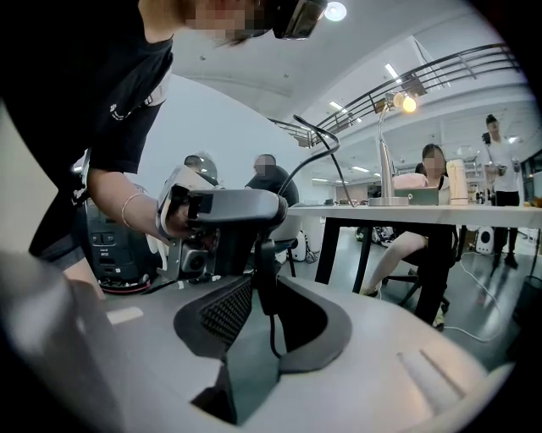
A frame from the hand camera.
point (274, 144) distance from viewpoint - 2.15 m
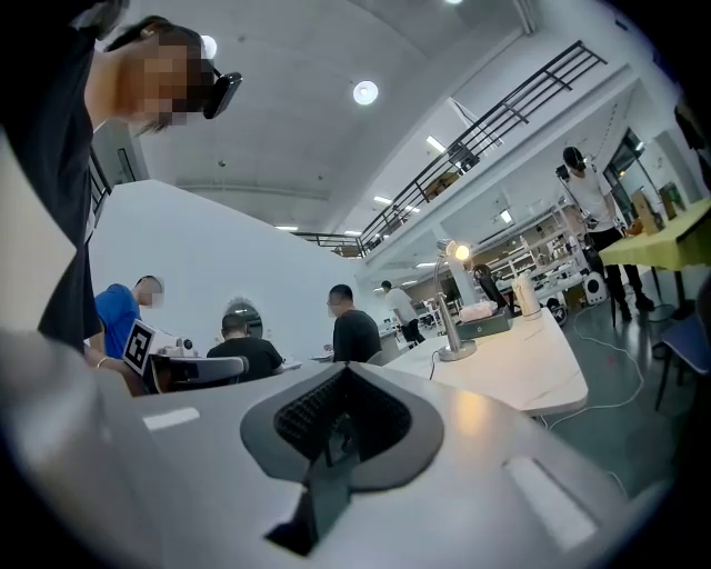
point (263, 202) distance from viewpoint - 5.19 m
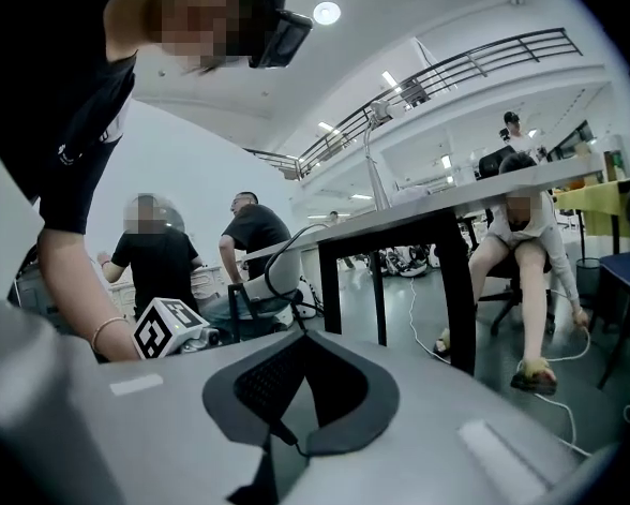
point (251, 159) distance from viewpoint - 2.10 m
